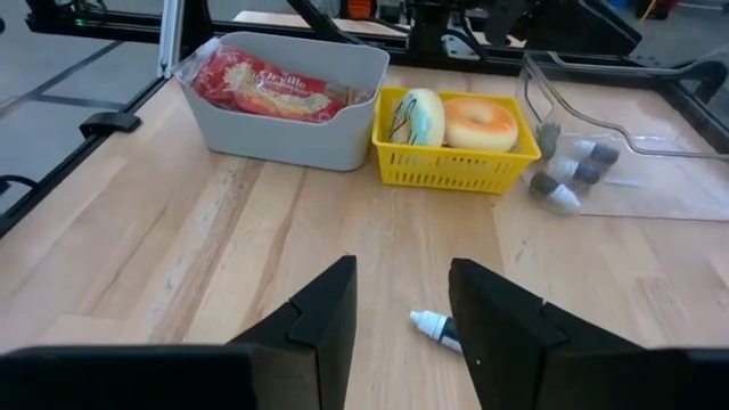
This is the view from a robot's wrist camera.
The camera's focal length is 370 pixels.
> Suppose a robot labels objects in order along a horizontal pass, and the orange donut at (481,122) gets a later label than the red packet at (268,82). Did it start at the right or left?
Left
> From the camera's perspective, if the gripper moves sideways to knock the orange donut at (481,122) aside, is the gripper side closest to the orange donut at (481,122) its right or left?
Right
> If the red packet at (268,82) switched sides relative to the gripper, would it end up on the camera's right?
Yes
